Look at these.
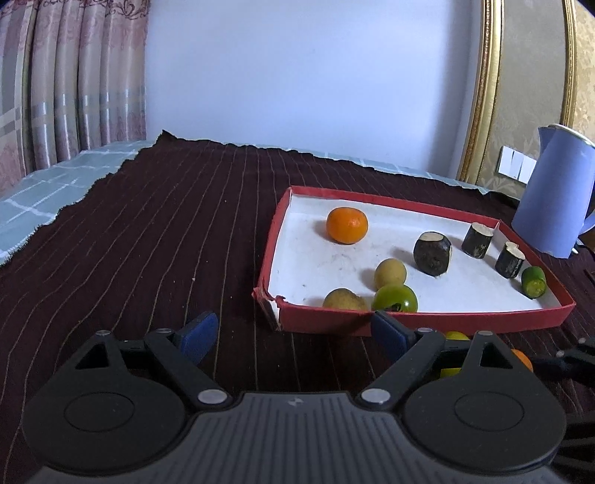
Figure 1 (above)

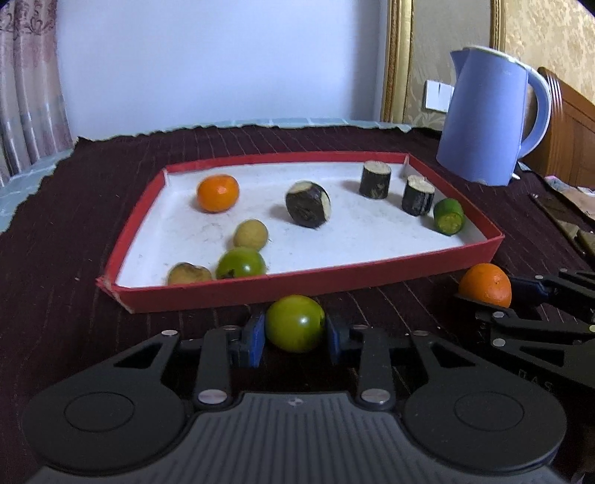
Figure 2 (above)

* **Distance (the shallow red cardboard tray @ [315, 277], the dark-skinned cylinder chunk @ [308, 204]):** 0.087m.
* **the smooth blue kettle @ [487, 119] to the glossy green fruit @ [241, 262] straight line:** 0.422m.
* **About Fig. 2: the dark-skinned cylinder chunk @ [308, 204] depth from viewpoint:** 0.239m.
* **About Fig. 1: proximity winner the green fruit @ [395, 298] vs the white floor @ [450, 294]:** The green fruit.
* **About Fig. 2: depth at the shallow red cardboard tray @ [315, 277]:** 0.172m.
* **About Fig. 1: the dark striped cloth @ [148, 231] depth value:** 0.269m.
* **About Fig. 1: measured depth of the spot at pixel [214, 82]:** 0.858m.
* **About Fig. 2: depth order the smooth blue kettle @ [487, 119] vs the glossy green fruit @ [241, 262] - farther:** The smooth blue kettle.
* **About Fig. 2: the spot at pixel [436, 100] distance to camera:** 0.679m.
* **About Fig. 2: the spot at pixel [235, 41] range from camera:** 0.683m.
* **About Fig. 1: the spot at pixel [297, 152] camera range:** 0.600m.
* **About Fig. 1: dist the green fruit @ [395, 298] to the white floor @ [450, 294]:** 0.097m.
